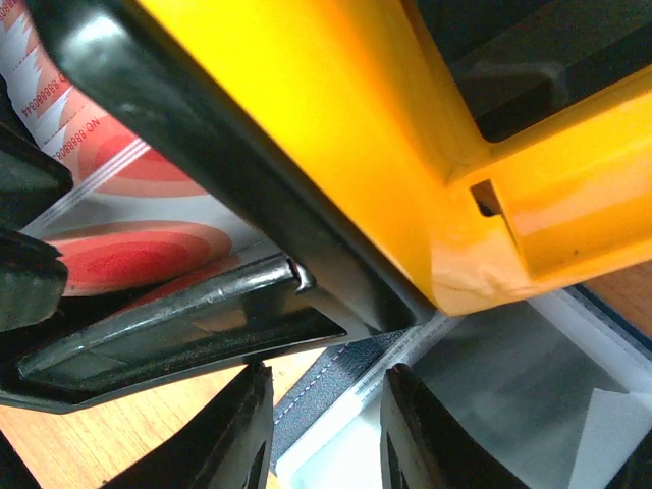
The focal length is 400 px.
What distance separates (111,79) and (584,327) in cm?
8.8

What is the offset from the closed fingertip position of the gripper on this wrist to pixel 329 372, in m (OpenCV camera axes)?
(0.000, 0.003, 0.015)

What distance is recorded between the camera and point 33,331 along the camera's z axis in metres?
0.10

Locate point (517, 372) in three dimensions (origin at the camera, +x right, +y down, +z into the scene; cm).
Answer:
(4.0, 2.7, 8.3)

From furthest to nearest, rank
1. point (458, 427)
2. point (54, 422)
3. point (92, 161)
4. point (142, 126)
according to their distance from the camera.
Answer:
1. point (54, 422)
2. point (92, 161)
3. point (458, 427)
4. point (142, 126)

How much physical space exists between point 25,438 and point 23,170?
7.26 inches

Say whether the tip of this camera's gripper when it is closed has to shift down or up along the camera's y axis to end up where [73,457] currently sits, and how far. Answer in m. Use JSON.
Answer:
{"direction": "down", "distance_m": 0.064}

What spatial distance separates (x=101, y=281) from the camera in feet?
0.32

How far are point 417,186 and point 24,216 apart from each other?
78mm

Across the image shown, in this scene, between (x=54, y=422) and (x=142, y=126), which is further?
(x=54, y=422)

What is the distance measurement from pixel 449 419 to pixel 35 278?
0.227ft

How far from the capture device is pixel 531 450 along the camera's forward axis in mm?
84

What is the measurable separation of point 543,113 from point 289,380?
9.6 cm

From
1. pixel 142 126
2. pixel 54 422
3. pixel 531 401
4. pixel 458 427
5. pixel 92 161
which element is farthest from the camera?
pixel 54 422

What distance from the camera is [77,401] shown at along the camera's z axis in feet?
0.36

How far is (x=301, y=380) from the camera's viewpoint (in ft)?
0.38

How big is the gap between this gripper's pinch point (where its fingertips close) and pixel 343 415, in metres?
0.02

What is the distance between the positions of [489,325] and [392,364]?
24 millimetres

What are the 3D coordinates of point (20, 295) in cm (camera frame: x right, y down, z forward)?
(-4.8, 0.8, 6.2)

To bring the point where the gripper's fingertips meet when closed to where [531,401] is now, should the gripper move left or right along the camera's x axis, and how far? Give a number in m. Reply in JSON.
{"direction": "right", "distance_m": 0.042}

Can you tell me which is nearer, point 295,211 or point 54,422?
point 295,211

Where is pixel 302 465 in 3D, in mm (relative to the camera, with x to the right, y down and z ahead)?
(-7, 63, 113)

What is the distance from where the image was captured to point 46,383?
10.6 centimetres

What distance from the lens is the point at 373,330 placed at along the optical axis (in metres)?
0.07

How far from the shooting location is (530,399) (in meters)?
0.08

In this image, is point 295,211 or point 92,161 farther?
point 92,161

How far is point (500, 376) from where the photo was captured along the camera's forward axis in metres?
0.09
